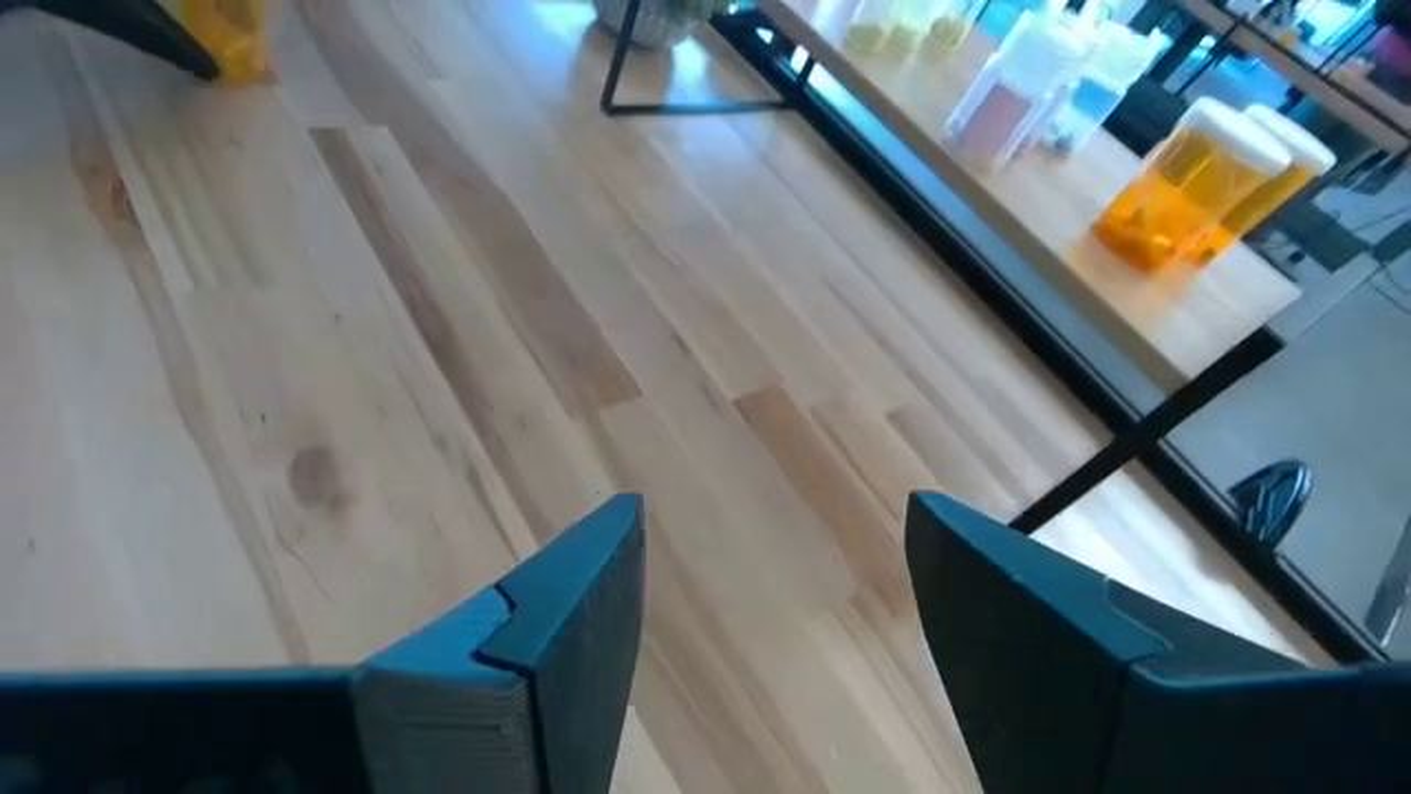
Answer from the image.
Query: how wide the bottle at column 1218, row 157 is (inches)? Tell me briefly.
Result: roughly 1.7 inches
